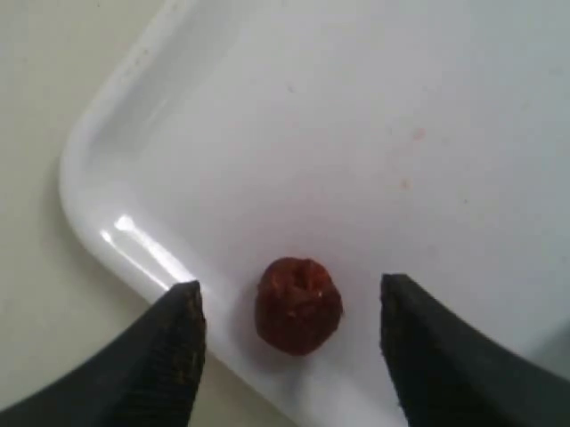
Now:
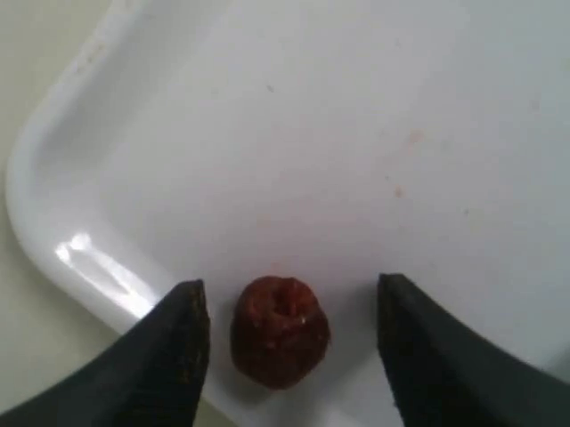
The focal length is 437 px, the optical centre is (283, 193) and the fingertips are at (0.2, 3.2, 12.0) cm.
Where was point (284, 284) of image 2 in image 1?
[302, 264]
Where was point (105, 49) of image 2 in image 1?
[150, 53]
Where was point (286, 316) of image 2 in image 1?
[304, 290]
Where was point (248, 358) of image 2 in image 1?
[271, 326]
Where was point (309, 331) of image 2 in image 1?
[324, 304]
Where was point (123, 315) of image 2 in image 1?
[158, 290]
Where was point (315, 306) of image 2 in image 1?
[330, 283]
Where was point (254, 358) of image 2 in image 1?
[276, 325]
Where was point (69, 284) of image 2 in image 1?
[112, 262]
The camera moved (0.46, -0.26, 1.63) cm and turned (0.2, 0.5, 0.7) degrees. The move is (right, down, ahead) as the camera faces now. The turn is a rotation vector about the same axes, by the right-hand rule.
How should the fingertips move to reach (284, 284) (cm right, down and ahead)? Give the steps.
In image 1: (302, 264)
Lens distortion: small
Without the rotation = (302, 264) rotated by (-0.2, -0.5, -0.7) degrees = (299, 265)
Shift in y = 265 - 284 = -19 px
Pixels from centre = 265 - 193 = 72 px
Depth = (focal length · move down - pixels from centre · move ahead) / shift = (437 · (-0.26) - 72 · 1.63) / (-19) = (-113.62 - 117.36) / (-19) = -230.98 / (-19) = 12.2 cm
Right of the camera = (x - centre x) · depth / focal length = (284 - 283) · 12.2 / 437 = 0.0 cm
Down from the camera = (y - centre y) · depth / focal length = (284 - 193) · 12.2 / 437 = 2.5 cm
Offset = (right, down, depth) - fingertips = (0.0, 2.5, 12.2) - (0.2, 3.2, 12.0) = (-0.2, -0.7, 0.2) cm
Between the fingers? yes
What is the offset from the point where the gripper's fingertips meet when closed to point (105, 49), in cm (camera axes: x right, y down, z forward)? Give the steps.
In image 1: (150, 53)
Lens distortion: small
Without the rotation = (150, 53) rotated by (-0.2, -0.5, -0.7) degrees = (144, 56)
Shift in x = 144 - 105 = 39 px
Pixels from centre = 144 - 283 = -139 px
Depth = (focal length · move right - pixels from centre · move ahead) / shift = (437 · 0.46 - (-139) · 1.63) / 39 = (201.02 - (-226.57)) / 39 = 427.59 / 39 = 11.0 cm
Right of the camera = (x - centre x) · depth / focal length = (105 - 283) · 11.0 / 437 = -4.5 cm
Down from the camera = (y - centre y) · depth / focal length = (49 - 193) · 11.0 / 437 = -3.6 cm
Offset = (right, down, depth) - fingertips = (-4.5, -3.6, 11.0) - (0.2, 3.2, 12.0) = (-4.7, -6.8, -1.0) cm
Between the fingers? no
